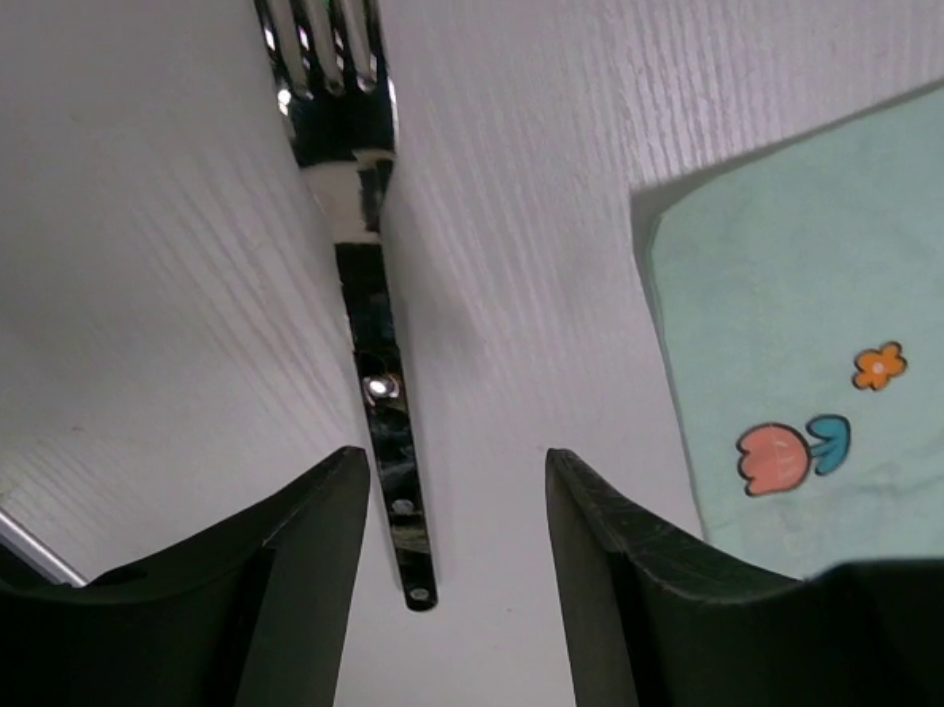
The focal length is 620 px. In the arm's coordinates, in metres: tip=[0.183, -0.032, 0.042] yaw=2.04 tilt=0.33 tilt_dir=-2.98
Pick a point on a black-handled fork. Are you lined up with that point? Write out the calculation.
Black-handled fork: at (324, 46)
Spot straight below the gripper: (443, 382)
Error right in the picture ≈ -0.021 m
Error up in the picture ≈ 0.086 m
Picture right, in the arm's axes = (cos(yaw), sin(yaw)) = (cos(2.04), sin(2.04)) = (-0.452, 0.892)
Picture up, in the arm's axes = (-sin(yaw), cos(yaw)) = (-0.892, -0.452)
Move = error right × picture right + error up × picture up = -0.021 × (-0.452, 0.892) + 0.086 × (-0.892, -0.452) = (-0.067, -0.058) m
Target = tip + move = (0.183, -0.032) + (-0.067, -0.058) = (0.116, -0.090) m
Distance to move = √((-0.067)² + (-0.058)²) = 0.089 m
Lined up (within 0.02 m)? 0.089 ≥ 0.02, so no
